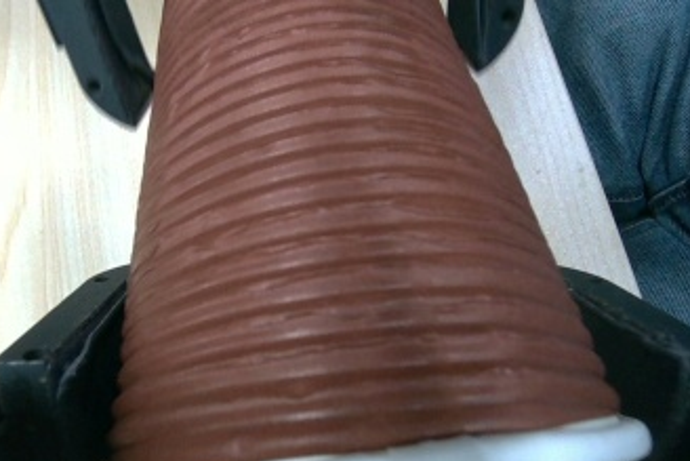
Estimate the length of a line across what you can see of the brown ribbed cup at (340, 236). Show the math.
Actual span ≈ 6.2 cm
Endpoints: (137, 236), (541, 236)
Span in pixels = 541 − 137 = 404 px
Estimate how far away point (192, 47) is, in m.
0.079
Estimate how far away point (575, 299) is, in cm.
7.4
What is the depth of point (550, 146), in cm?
17.9
